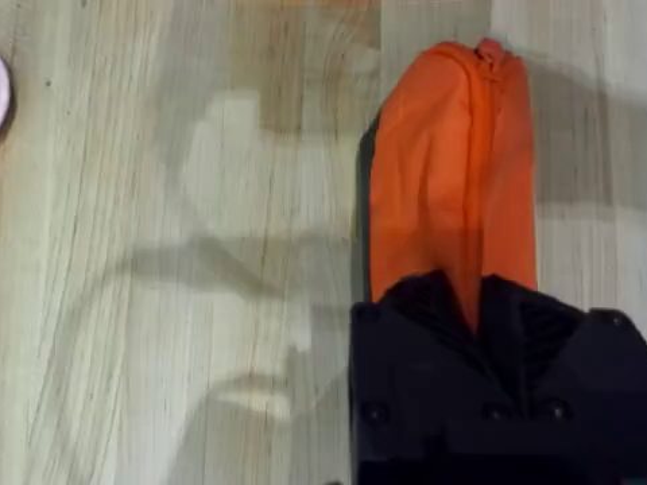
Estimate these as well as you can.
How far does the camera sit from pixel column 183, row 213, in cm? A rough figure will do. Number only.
28
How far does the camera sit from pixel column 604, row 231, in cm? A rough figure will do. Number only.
28
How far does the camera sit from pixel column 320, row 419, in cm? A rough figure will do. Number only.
26
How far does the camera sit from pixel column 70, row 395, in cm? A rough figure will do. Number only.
26
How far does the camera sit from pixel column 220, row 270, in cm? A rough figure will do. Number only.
27
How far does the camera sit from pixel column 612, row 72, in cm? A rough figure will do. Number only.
29
